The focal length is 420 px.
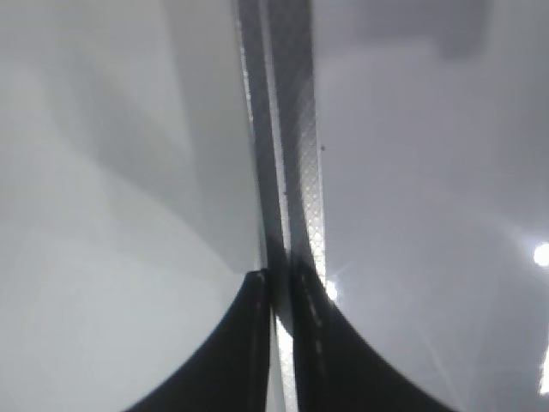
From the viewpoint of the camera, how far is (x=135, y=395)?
0.562 feet

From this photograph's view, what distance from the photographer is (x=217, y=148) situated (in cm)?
13.1

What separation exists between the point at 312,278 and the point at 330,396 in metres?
0.05

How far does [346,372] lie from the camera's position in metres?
0.07

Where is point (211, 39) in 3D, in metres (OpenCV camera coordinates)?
(-0.017, -0.042, 0.117)

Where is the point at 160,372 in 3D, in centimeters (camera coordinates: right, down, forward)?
(-4.5, 7.1, 16.8)

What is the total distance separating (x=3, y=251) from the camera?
140 millimetres

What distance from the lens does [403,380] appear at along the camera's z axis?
70 mm

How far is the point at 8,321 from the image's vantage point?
0.498 ft

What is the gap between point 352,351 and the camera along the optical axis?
0.08 m

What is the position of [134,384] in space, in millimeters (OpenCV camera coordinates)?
(-56, 76, 169)

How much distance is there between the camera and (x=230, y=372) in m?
0.07

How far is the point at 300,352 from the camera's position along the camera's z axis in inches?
3.59
